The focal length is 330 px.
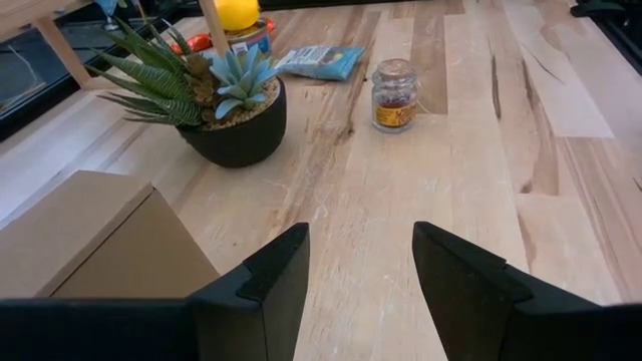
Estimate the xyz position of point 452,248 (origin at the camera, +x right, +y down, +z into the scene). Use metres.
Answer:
(0.033, 0.016, 0.082)

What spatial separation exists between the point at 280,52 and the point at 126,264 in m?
0.43

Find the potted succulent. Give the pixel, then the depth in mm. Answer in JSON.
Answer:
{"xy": [226, 104], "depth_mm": 244}

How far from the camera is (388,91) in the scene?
0.954 feet

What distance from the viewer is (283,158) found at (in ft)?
1.02

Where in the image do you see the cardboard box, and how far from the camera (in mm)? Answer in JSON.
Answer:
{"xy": [95, 236], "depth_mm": 124}

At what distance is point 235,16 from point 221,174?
251 mm

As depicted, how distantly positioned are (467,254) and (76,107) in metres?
0.56

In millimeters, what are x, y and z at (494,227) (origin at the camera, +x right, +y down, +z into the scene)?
(119, 31, 227)

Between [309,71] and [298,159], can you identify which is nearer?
[298,159]

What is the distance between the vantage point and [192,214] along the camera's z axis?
27.7cm

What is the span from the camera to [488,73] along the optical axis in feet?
1.23

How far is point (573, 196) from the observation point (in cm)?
23.5

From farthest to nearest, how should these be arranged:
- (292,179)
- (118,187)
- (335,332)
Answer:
(292,179) → (335,332) → (118,187)

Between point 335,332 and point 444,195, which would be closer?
point 335,332

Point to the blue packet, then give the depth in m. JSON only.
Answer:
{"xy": [321, 60], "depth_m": 0.405}

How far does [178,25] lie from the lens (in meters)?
0.69

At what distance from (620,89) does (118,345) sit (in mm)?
440

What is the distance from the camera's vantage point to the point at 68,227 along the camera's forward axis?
129 mm

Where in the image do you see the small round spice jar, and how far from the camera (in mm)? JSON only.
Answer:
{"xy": [393, 95], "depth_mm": 291}

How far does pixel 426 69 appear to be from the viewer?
0.40m
